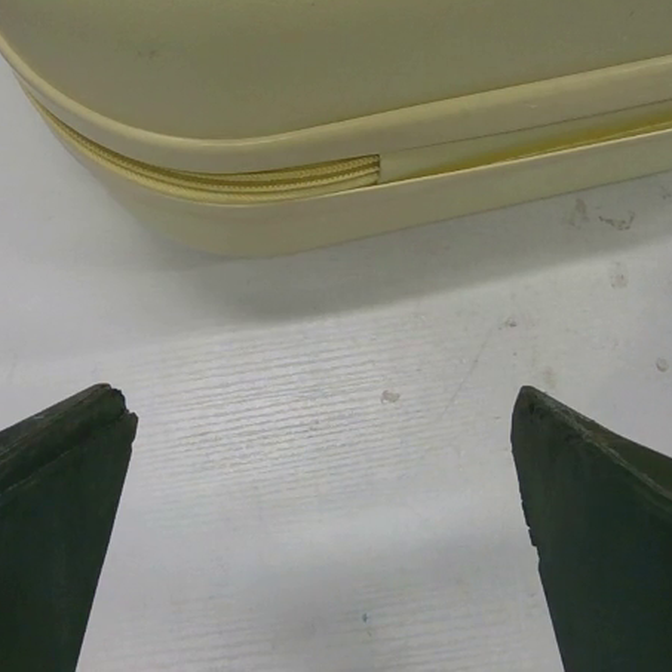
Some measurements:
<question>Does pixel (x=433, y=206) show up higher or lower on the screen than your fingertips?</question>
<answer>higher</answer>
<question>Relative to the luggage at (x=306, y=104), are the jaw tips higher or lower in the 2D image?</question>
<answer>lower</answer>
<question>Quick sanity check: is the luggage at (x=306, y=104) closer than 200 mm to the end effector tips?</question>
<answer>yes</answer>
